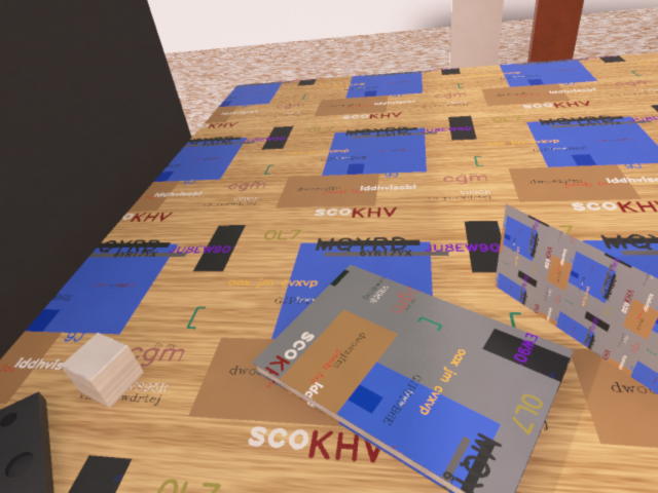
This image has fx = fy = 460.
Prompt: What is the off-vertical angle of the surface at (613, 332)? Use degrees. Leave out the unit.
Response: 0

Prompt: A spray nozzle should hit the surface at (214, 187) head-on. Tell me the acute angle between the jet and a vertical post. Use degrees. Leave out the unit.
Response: 0

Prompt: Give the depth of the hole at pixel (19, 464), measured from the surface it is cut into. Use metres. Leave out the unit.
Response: 0.004

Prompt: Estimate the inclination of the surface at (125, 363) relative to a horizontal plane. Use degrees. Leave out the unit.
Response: 90

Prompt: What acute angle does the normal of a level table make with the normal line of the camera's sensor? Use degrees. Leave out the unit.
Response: 53

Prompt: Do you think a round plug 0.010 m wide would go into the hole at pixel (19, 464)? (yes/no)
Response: Yes

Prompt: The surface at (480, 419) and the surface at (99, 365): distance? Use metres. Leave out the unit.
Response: 0.279

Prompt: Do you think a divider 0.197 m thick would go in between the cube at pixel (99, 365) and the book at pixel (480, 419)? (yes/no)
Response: No

